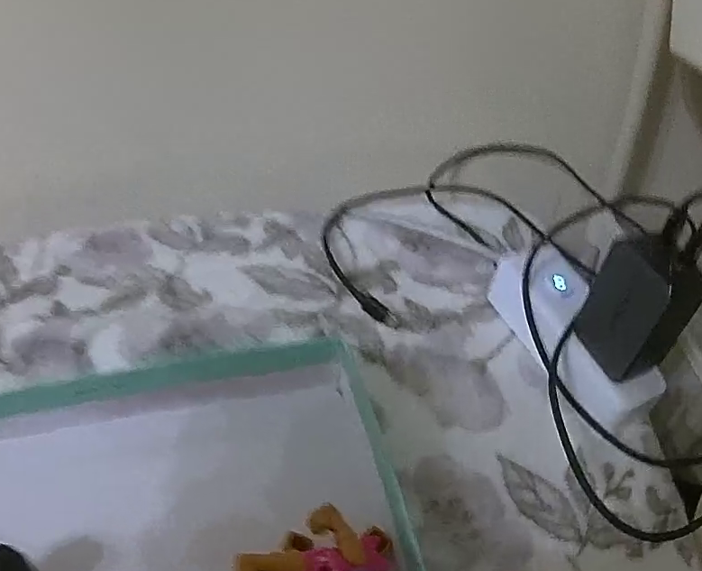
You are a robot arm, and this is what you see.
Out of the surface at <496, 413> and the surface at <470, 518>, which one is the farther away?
surface at <496, 413>

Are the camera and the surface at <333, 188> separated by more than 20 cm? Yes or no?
yes

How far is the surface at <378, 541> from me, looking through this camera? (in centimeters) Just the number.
19.4

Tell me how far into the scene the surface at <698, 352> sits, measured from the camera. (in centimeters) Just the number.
31.4

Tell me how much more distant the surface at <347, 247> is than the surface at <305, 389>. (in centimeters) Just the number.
10.1

